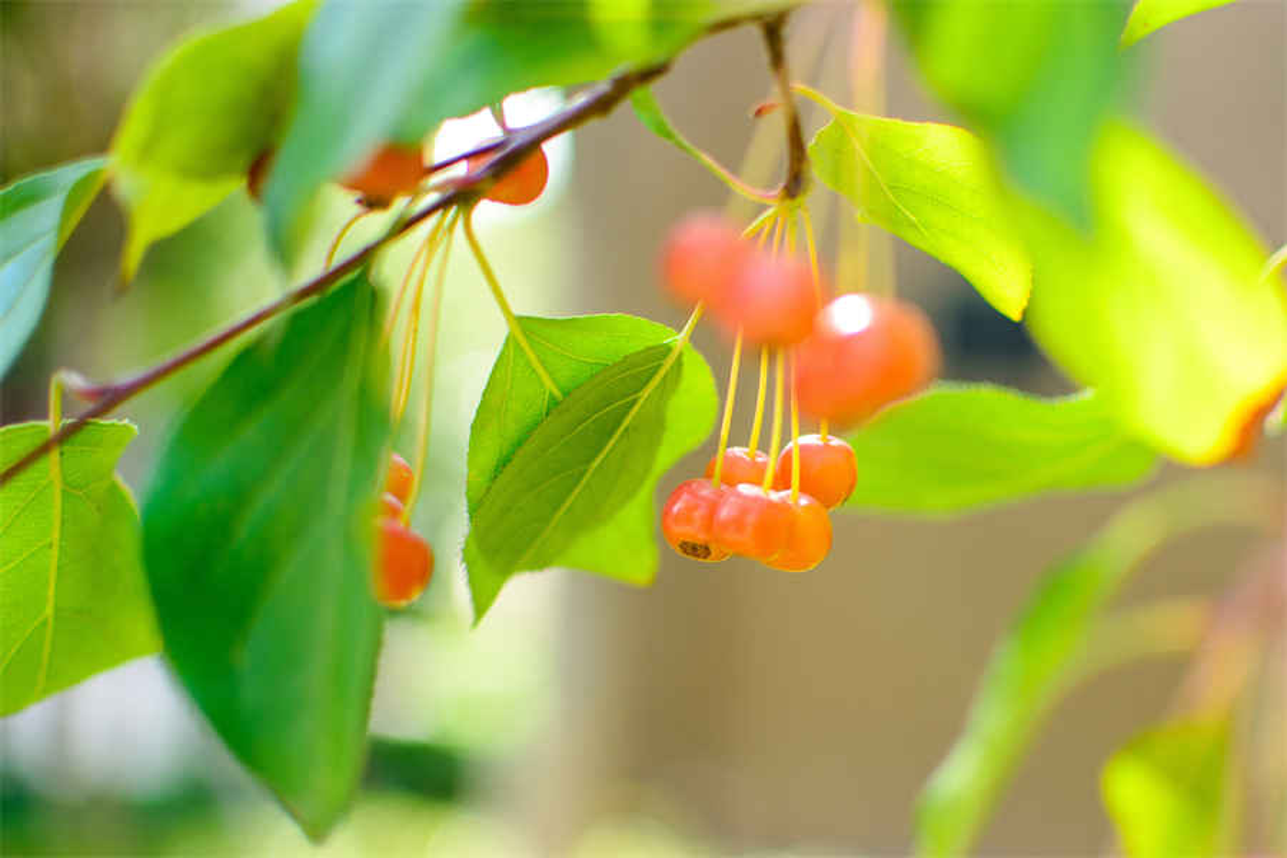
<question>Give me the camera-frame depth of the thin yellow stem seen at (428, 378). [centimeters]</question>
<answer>21.6 centimetres</answer>
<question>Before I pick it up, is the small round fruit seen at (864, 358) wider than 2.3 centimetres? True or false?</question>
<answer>false</answer>
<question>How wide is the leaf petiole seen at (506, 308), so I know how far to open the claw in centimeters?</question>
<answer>0.1 centimetres</answer>
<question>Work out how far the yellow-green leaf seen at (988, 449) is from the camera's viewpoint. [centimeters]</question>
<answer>28.0 centimetres</answer>
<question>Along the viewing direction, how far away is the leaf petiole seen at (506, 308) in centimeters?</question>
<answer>21.1 centimetres</answer>
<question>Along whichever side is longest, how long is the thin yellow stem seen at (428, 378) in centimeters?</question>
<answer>3.3 centimetres</answer>
